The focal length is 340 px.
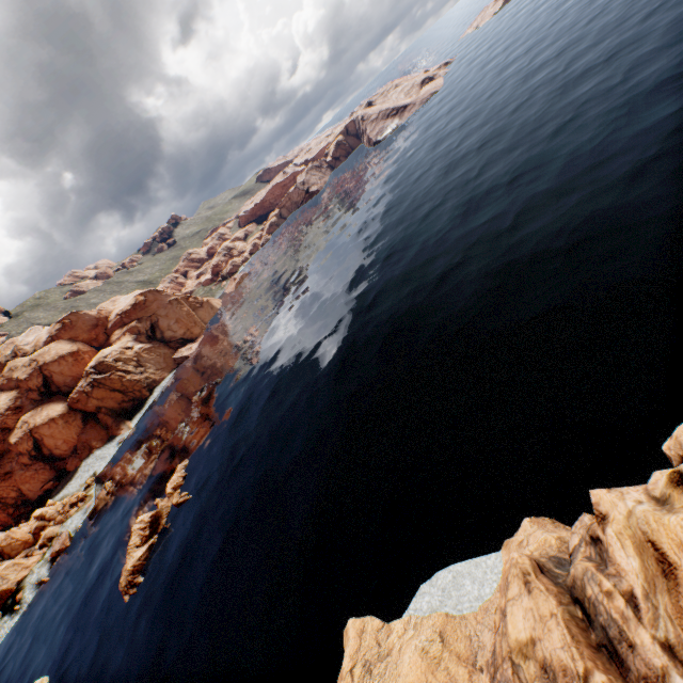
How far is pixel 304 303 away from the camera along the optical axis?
6556cm

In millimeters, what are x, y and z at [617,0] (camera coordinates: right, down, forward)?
(53467, -66084, 66188)

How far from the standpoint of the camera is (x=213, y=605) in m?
30.6

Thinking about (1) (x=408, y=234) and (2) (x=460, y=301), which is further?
(1) (x=408, y=234)

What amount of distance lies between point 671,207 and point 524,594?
33136 mm

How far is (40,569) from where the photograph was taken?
59.8 m

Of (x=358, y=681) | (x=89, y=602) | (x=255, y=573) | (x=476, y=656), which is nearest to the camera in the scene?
(x=476, y=656)

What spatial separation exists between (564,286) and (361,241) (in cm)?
4444

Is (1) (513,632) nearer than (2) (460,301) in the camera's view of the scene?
Yes

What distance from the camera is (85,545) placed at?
5616 cm

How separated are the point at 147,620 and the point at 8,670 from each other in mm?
31545

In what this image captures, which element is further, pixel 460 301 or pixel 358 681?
pixel 460 301

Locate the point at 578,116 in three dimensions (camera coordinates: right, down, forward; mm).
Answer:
(32267, -30527, 46406)

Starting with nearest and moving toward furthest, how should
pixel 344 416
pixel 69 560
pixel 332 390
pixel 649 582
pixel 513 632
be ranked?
pixel 649 582 → pixel 513 632 → pixel 344 416 → pixel 332 390 → pixel 69 560

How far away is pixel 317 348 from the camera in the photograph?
50.3 m

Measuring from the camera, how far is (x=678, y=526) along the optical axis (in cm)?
685

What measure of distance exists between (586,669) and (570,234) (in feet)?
115

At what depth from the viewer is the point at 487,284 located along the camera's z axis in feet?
117

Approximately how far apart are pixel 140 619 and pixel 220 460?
17.4 m

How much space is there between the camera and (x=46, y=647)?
4359 cm

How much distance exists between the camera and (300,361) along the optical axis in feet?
167

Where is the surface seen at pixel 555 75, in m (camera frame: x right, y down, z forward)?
(38.32, -47.68, 61.16)

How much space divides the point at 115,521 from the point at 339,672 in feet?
172
